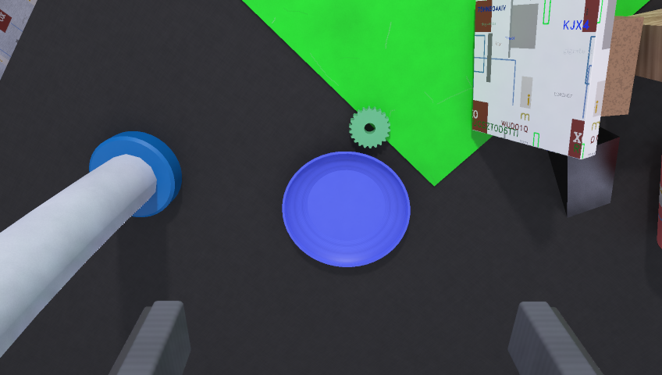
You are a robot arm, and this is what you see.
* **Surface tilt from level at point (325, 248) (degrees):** 29
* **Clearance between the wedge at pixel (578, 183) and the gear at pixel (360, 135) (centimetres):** 15.2
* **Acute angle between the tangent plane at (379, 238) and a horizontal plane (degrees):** 26
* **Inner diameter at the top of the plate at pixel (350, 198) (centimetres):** 12.9
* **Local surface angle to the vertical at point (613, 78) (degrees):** 90
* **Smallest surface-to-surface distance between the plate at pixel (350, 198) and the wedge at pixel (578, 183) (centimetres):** 14.2
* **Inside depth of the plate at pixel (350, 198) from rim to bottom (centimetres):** 1.5
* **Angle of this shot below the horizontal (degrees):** 67
